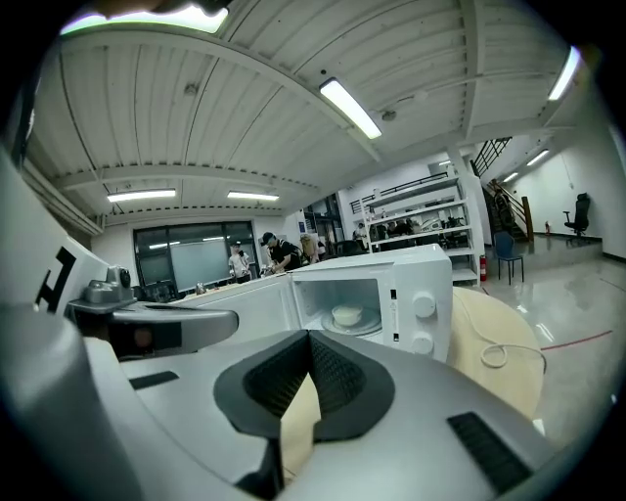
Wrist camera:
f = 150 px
the bowl at (346, 314) camera range: 0.44 meters
the point at (271, 308) camera depth: 0.45 meters
estimated depth of the point at (297, 130): 1.81 meters
measured depth of the point at (336, 276): 0.37 meters
farther from lens, the point at (345, 250) or the point at (185, 231): The point at (185, 231)
the point at (355, 171) camera range: 3.31 meters
